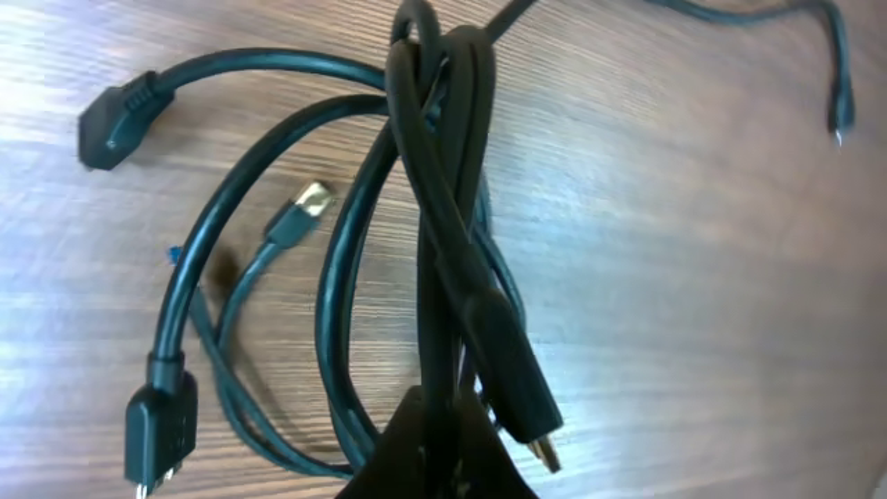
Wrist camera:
Sweeping the chunky black plug at <121, 112> farther from the small plug at <294, 222>: fingers go on which side of the chunky black plug at <121, 112>, left or right, in the camera view?
right

Picture this frame reflected across its horizontal center line. On which side of the chunky black plug at <121, 112>, right or left, does the small plug at <294, 222> land?
right

